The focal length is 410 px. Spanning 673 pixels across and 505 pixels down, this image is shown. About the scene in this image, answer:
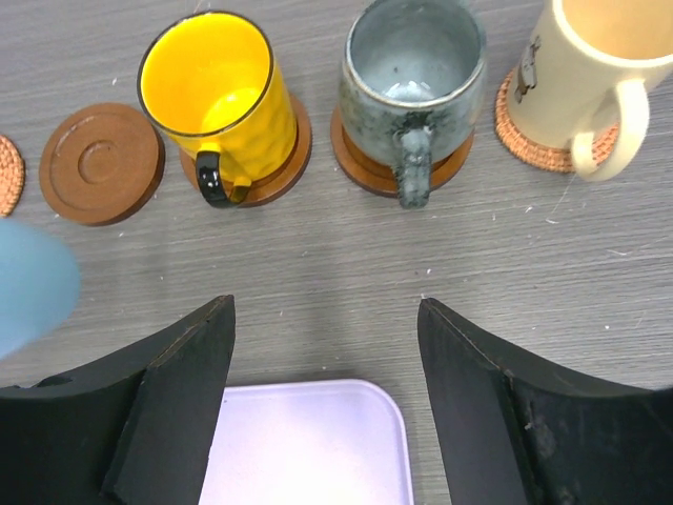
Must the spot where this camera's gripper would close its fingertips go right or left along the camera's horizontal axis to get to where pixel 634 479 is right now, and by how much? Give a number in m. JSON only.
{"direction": "right", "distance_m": 0.038}

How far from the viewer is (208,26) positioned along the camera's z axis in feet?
0.870

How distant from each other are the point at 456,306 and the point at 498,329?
1.27 inches

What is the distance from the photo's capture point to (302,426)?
28.5cm

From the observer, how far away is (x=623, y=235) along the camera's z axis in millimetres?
288

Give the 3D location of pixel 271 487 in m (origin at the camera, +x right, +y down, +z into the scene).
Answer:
(-0.041, 0.159, 0.283)

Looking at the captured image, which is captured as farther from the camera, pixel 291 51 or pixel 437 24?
pixel 291 51

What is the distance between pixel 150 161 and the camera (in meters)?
0.339

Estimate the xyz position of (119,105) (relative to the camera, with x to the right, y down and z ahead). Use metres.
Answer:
(-0.183, -0.131, 0.354)

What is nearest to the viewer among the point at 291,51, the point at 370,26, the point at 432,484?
the point at 370,26

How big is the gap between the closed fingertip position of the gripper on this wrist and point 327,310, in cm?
15.7

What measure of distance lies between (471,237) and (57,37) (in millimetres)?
425

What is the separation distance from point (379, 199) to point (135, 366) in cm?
25.6

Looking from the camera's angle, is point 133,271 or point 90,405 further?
point 133,271

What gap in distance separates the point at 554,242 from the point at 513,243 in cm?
2.8

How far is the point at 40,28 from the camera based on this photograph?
0.397m

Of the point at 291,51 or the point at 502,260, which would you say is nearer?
the point at 502,260

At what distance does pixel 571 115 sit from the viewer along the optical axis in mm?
257

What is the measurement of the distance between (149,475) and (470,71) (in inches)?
10.05

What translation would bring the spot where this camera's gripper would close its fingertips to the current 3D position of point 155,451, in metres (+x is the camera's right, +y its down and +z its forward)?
(-0.034, 0.022, -0.066)

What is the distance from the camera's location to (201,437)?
0.112 metres

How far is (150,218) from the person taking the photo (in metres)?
0.340

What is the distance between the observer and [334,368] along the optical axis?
296 mm

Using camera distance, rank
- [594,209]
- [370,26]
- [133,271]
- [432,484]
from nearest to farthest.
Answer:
[370,26] → [432,484] → [594,209] → [133,271]

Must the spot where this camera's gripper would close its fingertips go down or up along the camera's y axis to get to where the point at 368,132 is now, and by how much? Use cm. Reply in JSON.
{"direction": "up", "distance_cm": 9.5}

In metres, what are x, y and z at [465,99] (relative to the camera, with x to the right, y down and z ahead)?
(0.075, -0.088, 0.230)
